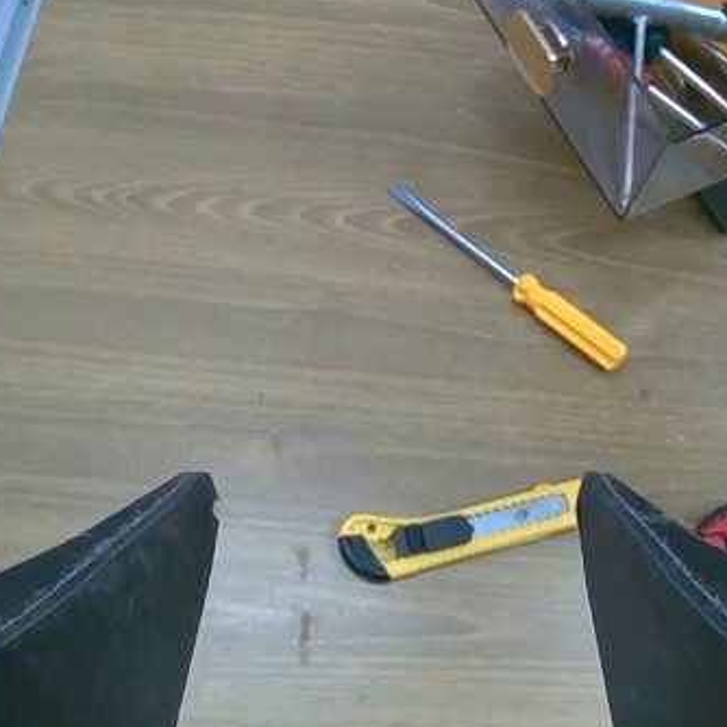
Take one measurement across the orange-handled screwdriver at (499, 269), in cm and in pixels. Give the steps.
Physical span ≈ 16.1 cm
Edge pixels: (388, 185), (621, 362)
Span in the image = √((621 - 388)² + (362 - 185)²) = 293 px
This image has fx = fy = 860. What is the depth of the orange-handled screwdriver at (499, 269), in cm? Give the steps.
Depth = focal length · physical span / span in the image = 860 · 16.1 / 293 = 47.3 cm
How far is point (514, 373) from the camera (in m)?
0.45
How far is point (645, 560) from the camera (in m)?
0.10
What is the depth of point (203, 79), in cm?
49.1
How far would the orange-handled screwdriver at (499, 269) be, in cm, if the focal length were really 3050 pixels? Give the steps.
Depth = focal length · physical span / span in the image = 3050 · 16.1 / 293 = 167.6 cm
